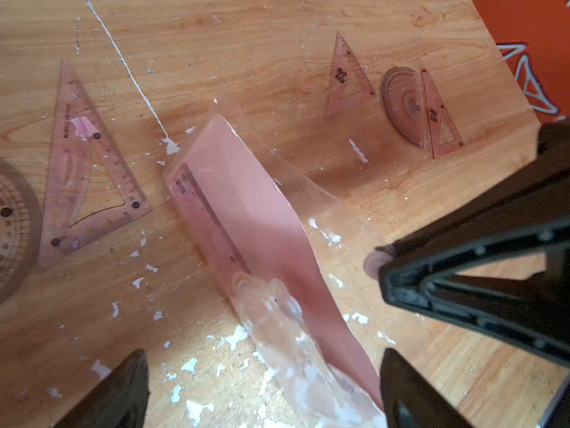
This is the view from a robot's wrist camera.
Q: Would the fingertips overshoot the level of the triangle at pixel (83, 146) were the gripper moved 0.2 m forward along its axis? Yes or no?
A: yes
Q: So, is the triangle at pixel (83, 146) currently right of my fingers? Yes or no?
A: no
